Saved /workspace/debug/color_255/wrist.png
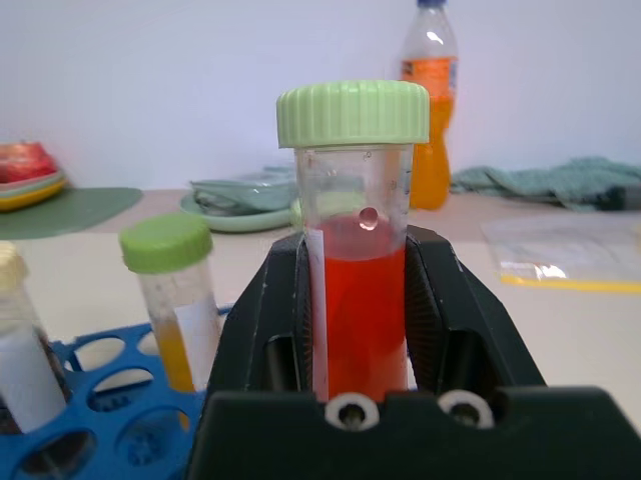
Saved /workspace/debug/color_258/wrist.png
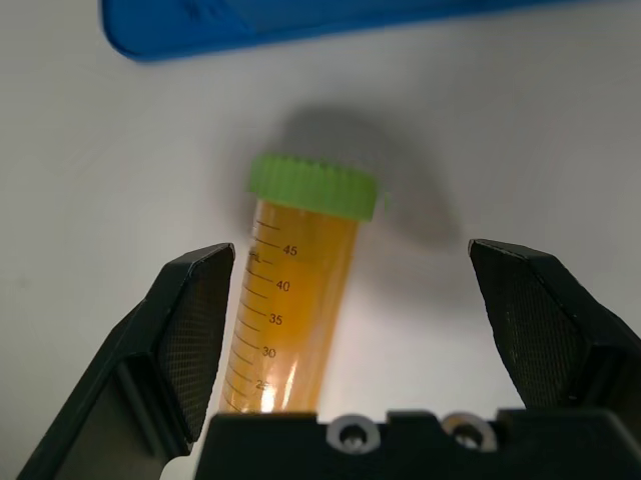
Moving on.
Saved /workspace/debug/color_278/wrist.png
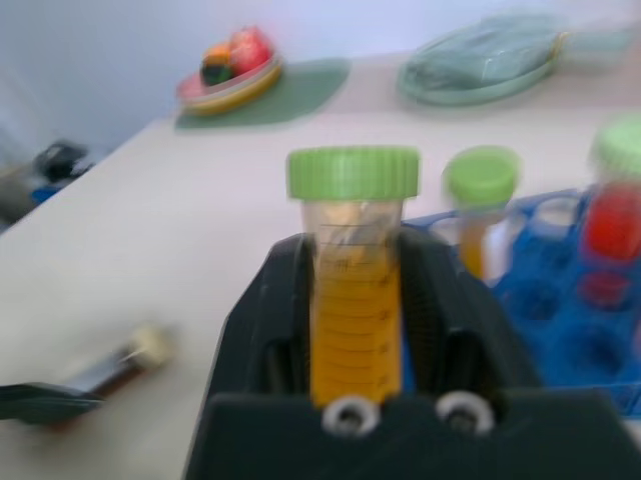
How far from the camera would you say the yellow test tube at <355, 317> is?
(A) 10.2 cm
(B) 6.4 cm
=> A
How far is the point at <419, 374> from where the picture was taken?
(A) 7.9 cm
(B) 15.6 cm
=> A
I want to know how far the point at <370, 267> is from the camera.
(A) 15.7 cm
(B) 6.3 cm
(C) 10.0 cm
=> C
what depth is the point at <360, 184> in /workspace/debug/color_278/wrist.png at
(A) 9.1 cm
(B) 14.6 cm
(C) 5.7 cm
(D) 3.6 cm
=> A
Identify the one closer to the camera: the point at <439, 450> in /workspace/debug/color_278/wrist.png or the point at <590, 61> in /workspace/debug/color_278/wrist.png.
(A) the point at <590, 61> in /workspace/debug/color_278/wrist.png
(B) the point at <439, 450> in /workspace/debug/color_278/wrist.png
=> B
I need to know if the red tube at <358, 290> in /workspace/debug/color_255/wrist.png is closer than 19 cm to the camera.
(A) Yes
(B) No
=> A
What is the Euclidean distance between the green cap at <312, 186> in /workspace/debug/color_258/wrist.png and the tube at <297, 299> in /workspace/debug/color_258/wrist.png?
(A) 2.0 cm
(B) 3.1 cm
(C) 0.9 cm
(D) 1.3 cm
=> B
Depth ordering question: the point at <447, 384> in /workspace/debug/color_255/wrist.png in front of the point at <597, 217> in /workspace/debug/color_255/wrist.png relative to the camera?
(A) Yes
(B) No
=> A
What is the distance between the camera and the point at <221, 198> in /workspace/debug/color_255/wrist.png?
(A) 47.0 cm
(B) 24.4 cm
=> A
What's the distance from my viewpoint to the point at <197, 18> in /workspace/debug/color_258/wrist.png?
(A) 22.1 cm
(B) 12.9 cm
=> B
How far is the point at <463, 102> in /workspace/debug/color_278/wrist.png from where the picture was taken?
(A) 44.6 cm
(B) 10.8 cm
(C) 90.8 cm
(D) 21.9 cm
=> A
